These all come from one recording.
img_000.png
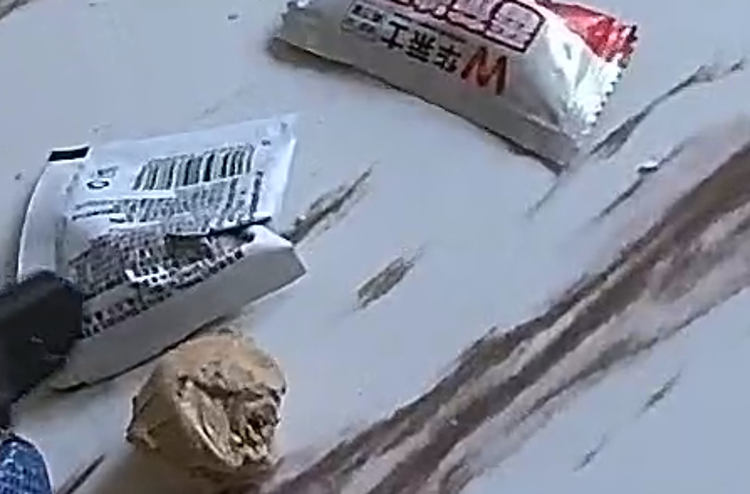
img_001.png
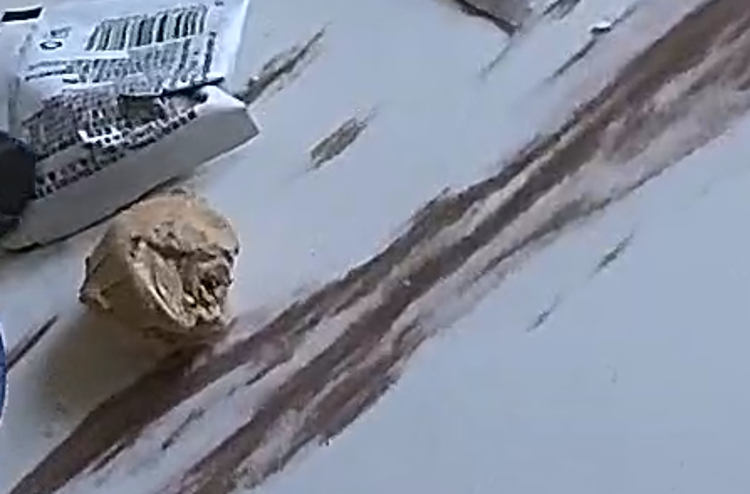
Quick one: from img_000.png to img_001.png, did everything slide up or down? up
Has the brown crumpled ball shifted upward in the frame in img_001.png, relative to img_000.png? yes
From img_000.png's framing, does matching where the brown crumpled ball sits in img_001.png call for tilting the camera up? no
